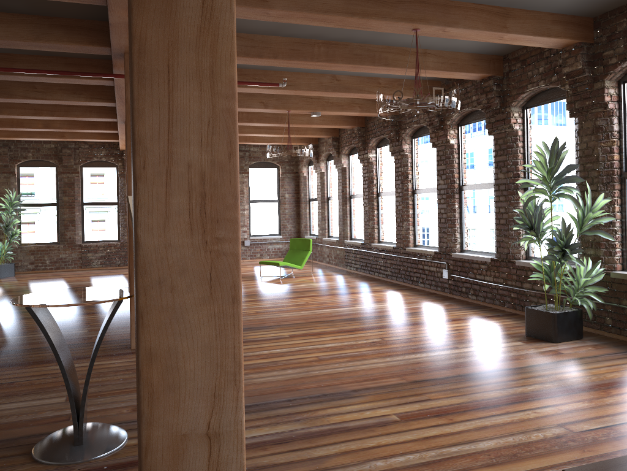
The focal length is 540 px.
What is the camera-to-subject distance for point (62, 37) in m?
5.44

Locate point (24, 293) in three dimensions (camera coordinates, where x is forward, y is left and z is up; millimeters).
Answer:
(9967, 5316, -1524)

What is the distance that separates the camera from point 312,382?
4.43m

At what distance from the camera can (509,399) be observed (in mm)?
3935

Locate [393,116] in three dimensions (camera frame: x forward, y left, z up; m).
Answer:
(5.59, -0.82, 0.96)

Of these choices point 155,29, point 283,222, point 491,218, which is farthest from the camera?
point 283,222

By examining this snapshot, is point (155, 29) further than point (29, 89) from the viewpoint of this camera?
No

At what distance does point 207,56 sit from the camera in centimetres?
154

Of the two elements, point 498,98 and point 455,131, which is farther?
point 455,131

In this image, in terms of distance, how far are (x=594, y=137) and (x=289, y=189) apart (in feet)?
34.9

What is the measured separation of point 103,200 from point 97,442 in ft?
39.5

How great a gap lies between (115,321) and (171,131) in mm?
6325

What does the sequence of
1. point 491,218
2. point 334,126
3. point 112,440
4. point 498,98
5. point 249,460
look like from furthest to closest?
point 334,126
point 491,218
point 498,98
point 112,440
point 249,460

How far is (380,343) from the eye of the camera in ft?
18.6

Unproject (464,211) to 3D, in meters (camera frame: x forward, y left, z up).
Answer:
(8.43, -2.35, -0.02)

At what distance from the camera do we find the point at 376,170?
11291 mm

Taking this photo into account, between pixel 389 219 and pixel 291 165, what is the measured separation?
222 inches

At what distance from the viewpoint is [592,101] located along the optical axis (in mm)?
5838

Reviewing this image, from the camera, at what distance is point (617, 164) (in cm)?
573

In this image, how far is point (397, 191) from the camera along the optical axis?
10.1 m

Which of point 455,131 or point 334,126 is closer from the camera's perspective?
point 455,131

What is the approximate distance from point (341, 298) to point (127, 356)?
3.95 metres

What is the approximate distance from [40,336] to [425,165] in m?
6.48
